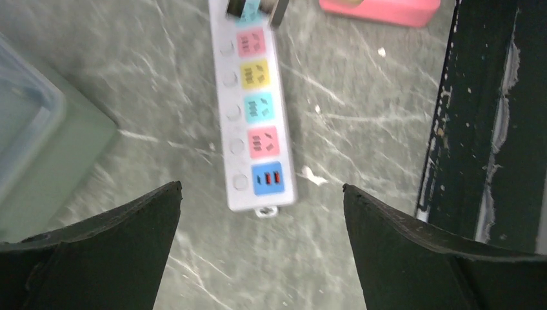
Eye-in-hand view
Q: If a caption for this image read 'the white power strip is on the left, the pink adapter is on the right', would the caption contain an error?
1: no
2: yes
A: 1
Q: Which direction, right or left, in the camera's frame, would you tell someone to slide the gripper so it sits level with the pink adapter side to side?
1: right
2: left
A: 1
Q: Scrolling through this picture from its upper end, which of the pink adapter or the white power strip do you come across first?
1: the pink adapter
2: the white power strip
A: 1
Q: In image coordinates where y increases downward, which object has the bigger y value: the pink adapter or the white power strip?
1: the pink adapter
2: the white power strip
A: 2
